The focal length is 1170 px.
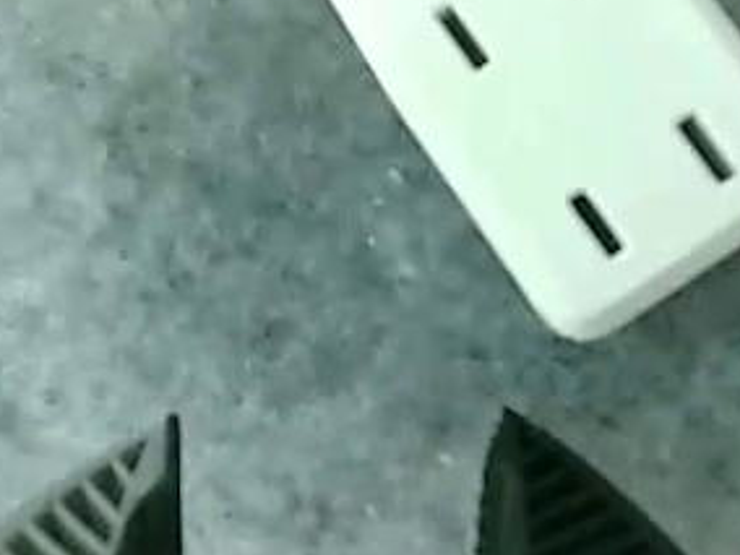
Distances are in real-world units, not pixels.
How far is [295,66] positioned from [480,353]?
0.130 ft

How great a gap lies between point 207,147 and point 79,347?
3.0 centimetres

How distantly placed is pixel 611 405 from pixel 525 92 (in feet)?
0.139

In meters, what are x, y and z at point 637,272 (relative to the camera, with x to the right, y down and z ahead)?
(0.025, 0.000, 0.111)

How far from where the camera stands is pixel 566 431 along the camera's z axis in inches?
5.43

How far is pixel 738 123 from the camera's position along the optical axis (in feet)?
0.361

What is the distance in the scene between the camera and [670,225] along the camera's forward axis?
0.111 metres

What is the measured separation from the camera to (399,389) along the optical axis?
139mm

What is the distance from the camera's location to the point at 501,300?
0.137m

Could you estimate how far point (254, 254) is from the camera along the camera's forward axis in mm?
140

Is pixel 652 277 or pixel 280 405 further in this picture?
pixel 280 405

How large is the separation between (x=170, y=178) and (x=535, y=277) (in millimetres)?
49

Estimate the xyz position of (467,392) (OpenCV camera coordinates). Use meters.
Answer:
(0.011, 0.013, 0.139)

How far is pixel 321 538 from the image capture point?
0.143m

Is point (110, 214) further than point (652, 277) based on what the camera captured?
Yes

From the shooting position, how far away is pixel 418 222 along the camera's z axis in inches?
5.39

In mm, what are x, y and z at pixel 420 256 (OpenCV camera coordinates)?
(6, -2, 137)

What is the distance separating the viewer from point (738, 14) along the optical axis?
13.0 cm

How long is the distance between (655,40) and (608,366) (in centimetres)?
4.1

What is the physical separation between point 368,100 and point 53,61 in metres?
0.039
